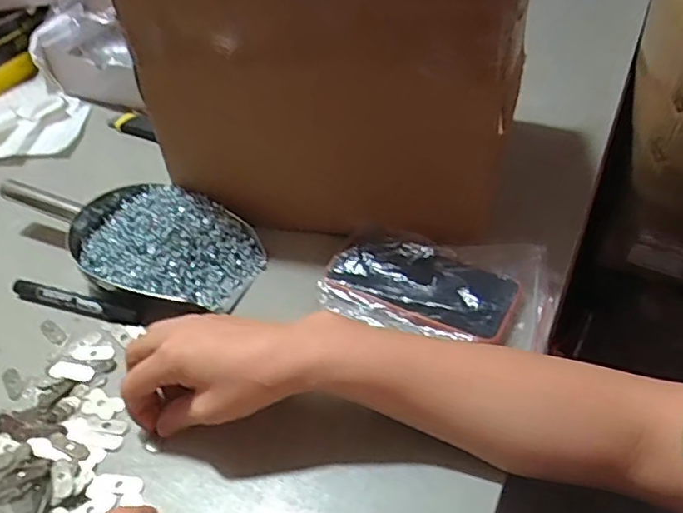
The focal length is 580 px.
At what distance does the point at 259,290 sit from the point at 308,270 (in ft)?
0.158

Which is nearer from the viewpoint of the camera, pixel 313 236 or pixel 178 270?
pixel 178 270

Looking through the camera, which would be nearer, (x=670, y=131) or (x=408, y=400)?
(x=408, y=400)

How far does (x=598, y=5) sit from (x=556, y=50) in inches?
4.66

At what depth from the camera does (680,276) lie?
814 mm

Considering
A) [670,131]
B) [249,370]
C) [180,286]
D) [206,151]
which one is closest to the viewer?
[249,370]

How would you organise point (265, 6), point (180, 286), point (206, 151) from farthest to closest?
point (206, 151), point (180, 286), point (265, 6)

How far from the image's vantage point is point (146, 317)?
487 millimetres

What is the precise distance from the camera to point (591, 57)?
3.928ft

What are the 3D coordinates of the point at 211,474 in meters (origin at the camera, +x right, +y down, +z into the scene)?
(-0.089, 0.150, 0.396)

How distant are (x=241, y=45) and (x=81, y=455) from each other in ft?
1.090

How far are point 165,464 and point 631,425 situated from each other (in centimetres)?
30.8

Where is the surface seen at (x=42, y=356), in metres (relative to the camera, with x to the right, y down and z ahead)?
(-0.249, 0.084, 0.477)

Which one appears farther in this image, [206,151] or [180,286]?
[206,151]

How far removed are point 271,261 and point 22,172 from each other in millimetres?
342

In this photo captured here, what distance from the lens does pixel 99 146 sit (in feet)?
2.330

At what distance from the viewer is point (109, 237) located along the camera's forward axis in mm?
528

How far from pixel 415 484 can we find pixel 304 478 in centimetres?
7.4

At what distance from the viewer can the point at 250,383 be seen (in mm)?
362

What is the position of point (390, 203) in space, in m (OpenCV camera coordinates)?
(0.052, -0.056, 0.610)

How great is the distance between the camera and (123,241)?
520 mm

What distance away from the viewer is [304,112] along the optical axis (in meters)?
0.517

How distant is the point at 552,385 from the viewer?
372 mm
